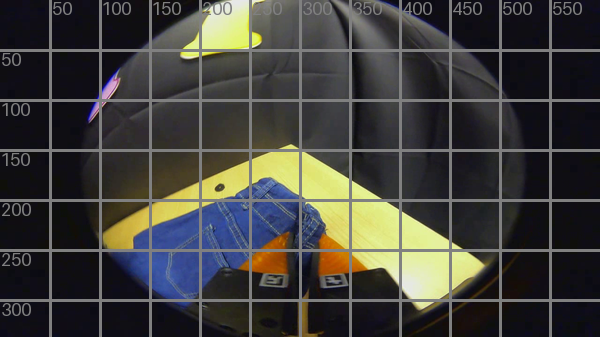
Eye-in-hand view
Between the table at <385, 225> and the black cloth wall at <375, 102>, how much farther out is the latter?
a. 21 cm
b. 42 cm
a
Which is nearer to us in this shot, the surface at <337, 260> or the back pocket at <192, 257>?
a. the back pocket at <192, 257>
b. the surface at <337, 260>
b
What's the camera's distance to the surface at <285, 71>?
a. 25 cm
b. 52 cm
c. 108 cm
a
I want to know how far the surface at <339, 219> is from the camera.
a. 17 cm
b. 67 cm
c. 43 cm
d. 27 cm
a
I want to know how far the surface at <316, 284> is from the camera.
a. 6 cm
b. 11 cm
a
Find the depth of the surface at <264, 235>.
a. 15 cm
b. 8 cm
a
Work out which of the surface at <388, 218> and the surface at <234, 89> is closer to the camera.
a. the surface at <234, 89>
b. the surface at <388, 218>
b
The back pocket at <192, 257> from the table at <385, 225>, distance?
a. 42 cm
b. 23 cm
b
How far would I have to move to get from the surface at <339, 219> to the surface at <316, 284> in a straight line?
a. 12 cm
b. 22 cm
a
